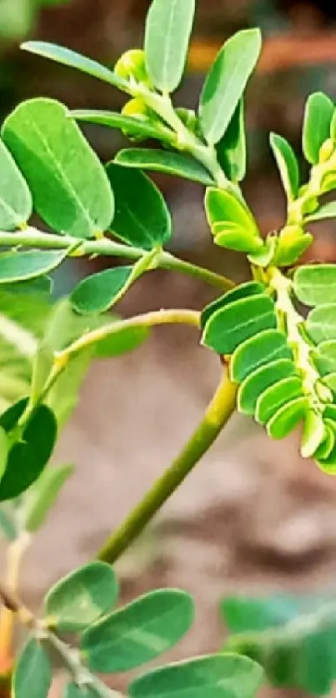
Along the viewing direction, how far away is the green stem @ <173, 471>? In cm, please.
13.9 cm

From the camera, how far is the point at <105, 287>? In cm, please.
12.6 cm

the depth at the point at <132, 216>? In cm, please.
12.9 cm

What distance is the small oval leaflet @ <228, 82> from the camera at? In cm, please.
13.0 cm

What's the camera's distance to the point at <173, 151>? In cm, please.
12.9 cm

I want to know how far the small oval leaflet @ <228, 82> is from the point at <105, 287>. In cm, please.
1.9 cm

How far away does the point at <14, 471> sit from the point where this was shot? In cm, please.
13.6 cm

